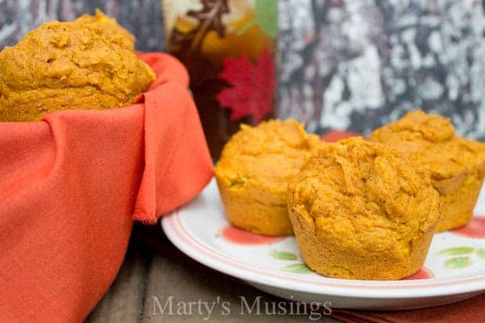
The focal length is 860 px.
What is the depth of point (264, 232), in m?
0.461
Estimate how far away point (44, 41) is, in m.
0.397
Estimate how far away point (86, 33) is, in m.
0.407
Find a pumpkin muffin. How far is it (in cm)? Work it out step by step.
Pixel: (363, 212)
Edge pixels: (292, 182), (430, 240)
Span in pixels = √((430 - 292)² + (240 - 182)²) = 150 px
Physical span ≈ 6.9 cm
Depth = focal length · physical span / span in pixels = 860 · 6.9 / 150 = 39.6 cm
